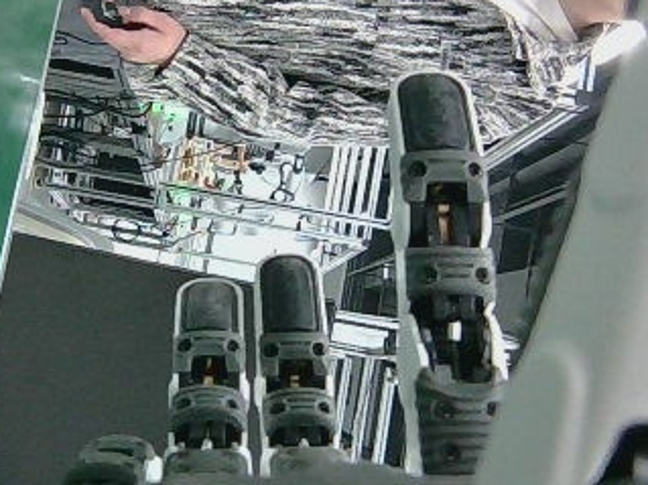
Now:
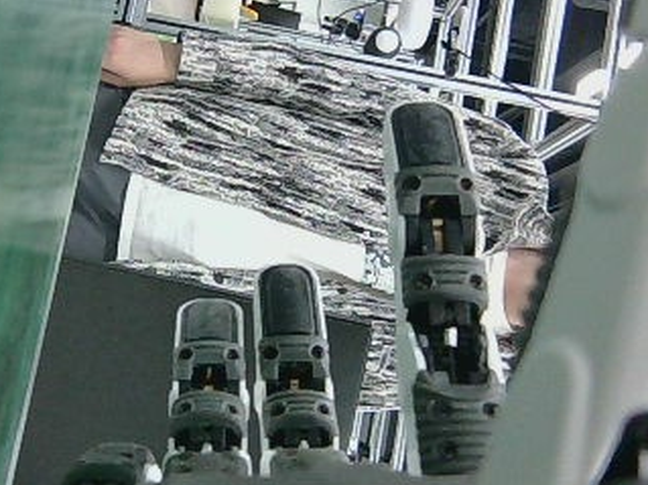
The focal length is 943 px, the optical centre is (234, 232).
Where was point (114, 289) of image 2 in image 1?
[81, 265]
